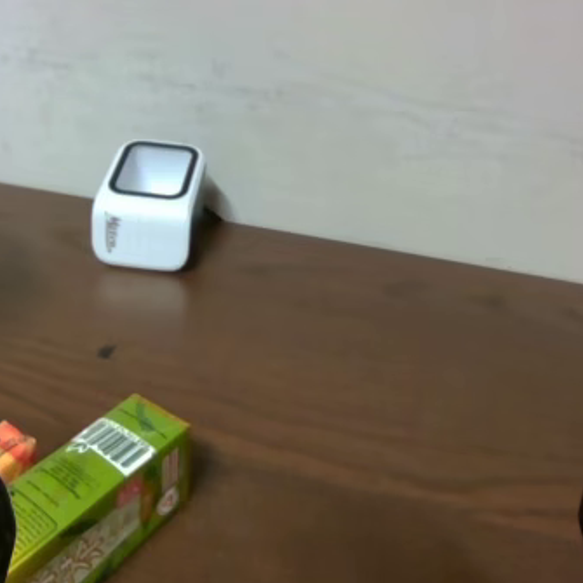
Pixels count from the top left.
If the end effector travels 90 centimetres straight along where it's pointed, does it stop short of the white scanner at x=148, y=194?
No
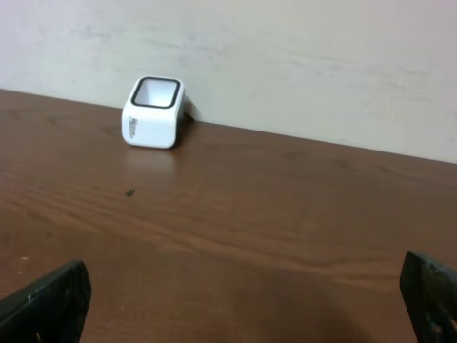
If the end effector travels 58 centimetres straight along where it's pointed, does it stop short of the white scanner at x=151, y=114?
No
